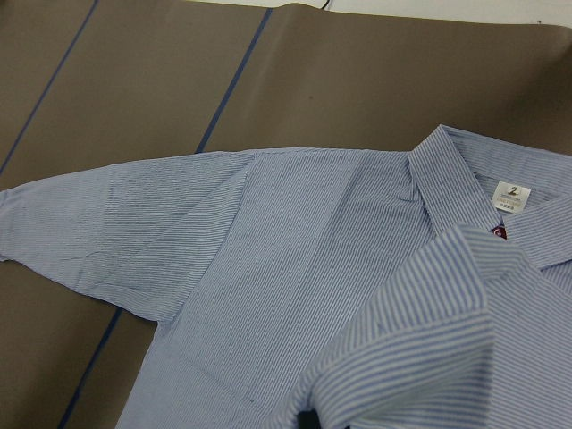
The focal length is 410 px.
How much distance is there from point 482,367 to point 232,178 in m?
0.372

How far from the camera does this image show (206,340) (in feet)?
1.430

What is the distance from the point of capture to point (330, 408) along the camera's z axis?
14.4 cm

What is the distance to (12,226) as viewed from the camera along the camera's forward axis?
2.080 ft

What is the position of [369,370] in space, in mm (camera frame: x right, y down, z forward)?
(29, 55, 144)

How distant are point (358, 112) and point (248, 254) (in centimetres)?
19.4

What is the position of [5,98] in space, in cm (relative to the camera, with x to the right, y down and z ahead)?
(-53.0, -21.6, 77.5)

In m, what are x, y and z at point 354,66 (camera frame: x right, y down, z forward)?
(0.076, -0.165, 0.466)

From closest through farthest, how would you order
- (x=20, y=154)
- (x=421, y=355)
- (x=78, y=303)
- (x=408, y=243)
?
(x=421, y=355)
(x=408, y=243)
(x=78, y=303)
(x=20, y=154)

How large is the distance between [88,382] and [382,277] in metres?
0.369

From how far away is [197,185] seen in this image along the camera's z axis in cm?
50.8

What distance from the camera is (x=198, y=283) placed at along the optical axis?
1.517ft

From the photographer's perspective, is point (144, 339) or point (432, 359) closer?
point (432, 359)

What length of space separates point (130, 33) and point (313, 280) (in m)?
0.525

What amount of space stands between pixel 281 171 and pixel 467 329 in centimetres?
33.5

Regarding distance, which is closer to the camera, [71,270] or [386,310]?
[386,310]

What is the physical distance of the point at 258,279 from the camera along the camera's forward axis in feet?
1.421

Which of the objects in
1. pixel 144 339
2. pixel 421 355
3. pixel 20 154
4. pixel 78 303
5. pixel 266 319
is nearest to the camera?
pixel 421 355

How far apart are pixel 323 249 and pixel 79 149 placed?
436 millimetres

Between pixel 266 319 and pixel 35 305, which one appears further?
pixel 35 305

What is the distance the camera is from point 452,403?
0.156 m

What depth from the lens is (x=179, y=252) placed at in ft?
1.604

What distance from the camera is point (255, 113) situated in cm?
50.7
